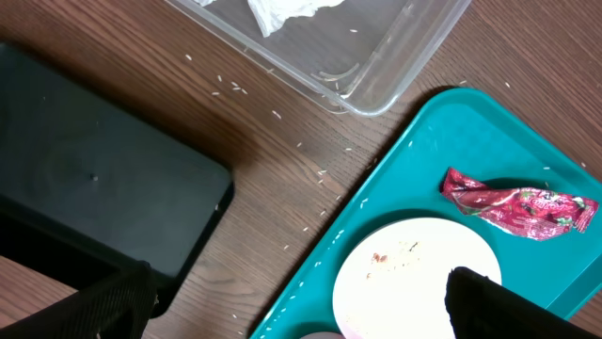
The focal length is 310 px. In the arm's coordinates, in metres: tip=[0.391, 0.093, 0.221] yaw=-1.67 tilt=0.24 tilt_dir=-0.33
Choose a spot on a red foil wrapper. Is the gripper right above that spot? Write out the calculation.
Red foil wrapper: pixel (533, 213)
Spot straight below the gripper: (289, 154)
Gap right in the picture ≈ 0.244 m
Gap up in the picture ≈ -0.054 m
Picture right, in the arm's axes = (cos(yaw), sin(yaw)) = (cos(-1.67), sin(-1.67)) = (-0.099, -0.995)
Picture up, in the arm's axes = (-sin(yaw), cos(yaw)) = (0.995, -0.099)
Move = gap right · picture right + gap up · picture up = 0.244 · (-0.099, -0.995) + (-0.054) · (0.995, -0.099) = (-0.078, -0.237) m
New position = tip + move = (0.391, 0.093) + (-0.078, -0.237) = (0.313, -0.144) m
Distance to move = √((-0.078)² + (-0.237)²) = 0.250 m
Lined up (within 0.02 m)? 0.250 ≥ 0.02, so no
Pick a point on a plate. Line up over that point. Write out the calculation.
Plate: pixel (398, 266)
Spot straight below the gripper: (289, 154)
Gap right in the picture ≈ 0.120 m
Gap up in the picture ≈ -0.126 m
Picture right, in the arm's axes = (cos(yaw), sin(yaw)) = (cos(-1.67), sin(-1.67)) = (-0.099, -0.995)
Picture up, in the arm's axes = (-sin(yaw), cos(yaw)) = (0.995, -0.099)
Move = gap right · picture right + gap up · picture up = 0.120 · (-0.099, -0.995) + (-0.126) · (0.995, -0.099) = (-0.137, -0.107) m
New position = tip + move = (0.391, 0.093) + (-0.137, -0.107) = (0.254, -0.014) m
Distance to move = √((-0.137)² + (-0.107)²) = 0.174 m
Lined up before moving (within 0.02 m)? 0.174 ≥ 0.02, so no
